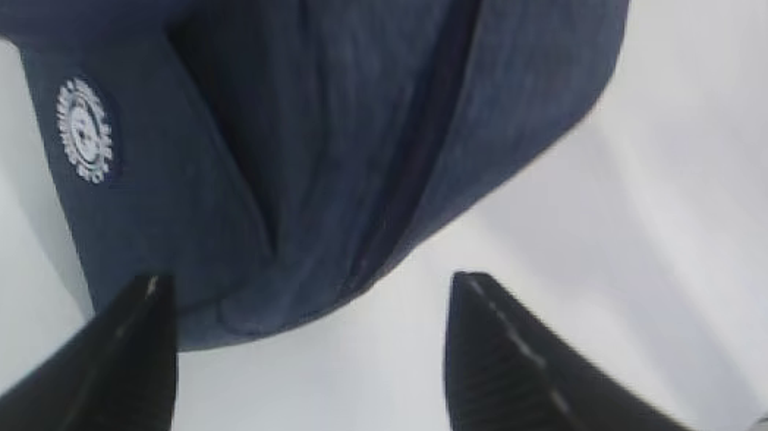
Report the horizontal and vertical correction that brings the gripper in line with the bag seen at <301, 27>. In centimeters, please. Number only. Use signs: + is right and down. -0.2, -3.9
is it lined up with the white logo within 3 cm or not
Write 1 for yes and 0 for no. 0
Teleop check — nudging the hand 5.9 cm forward, would it still be short of the white logo? Write 1 for yes and 0 for no. 1
The bag seen at <301, 27> — depth? In centimeters, please. Number only. 15.3
